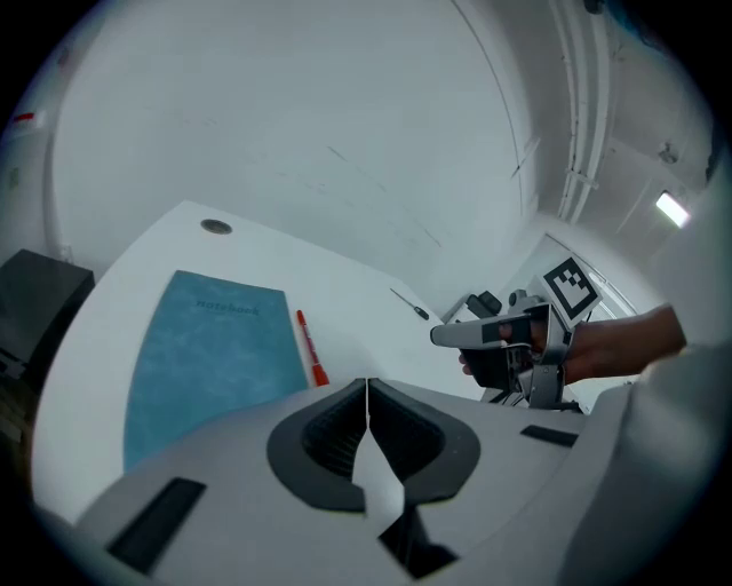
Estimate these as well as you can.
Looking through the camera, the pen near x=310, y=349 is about 19.6 cm away.
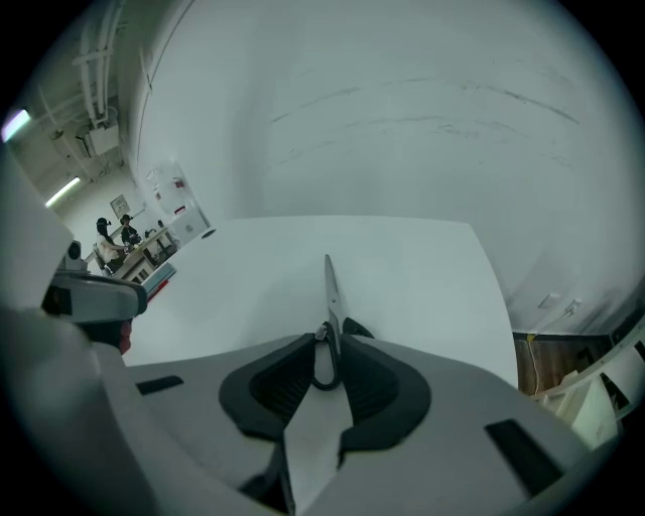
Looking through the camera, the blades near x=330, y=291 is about 18.4 cm away.
